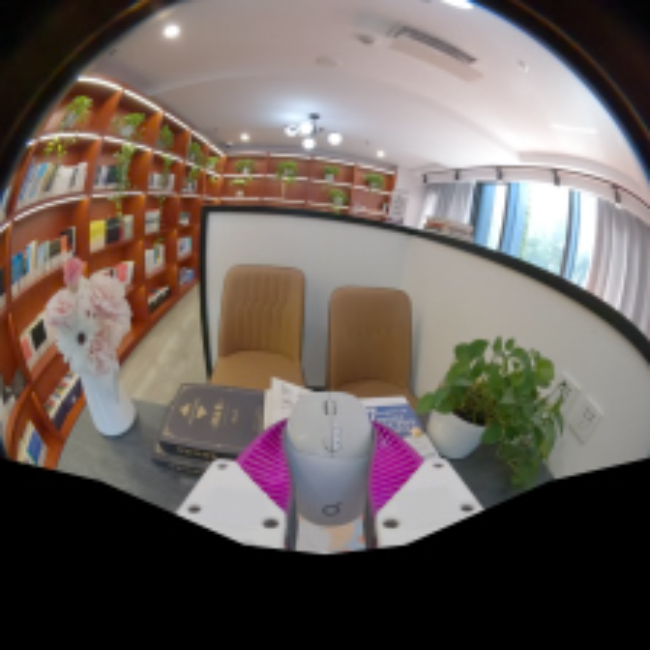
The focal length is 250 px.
Operator: How far away does the spot at column 422, row 187 sit from the point where this was shot in feet? Return JSON.
Robot: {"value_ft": 13.1}
Operator: Is distance camera to the spot at column 491, row 190 smaller than 4 feet? Return JSON.
Robot: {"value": false}
Operator: how far the spot at column 343, row 140 from the spot at column 465, row 210
Use feet. Return JSON.
Robot: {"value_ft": 6.7}
Operator: Has the spot at column 422, row 152 got more than 3.7 feet of space between it and the camera? Return JSON.
Robot: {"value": true}
Operator: What is the depth value of the spot at column 465, row 210 in feet? Return JSON.
Robot: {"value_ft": 10.1}
Operator: I need to know which of the spot at column 457, row 428 and the spot at column 343, row 140 is farther from the camera. Return JSON.
Robot: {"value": "spot at column 343, row 140"}
Operator: distance from camera to the spot at column 256, row 309 in feet? Return JSON.
Robot: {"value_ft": 4.0}
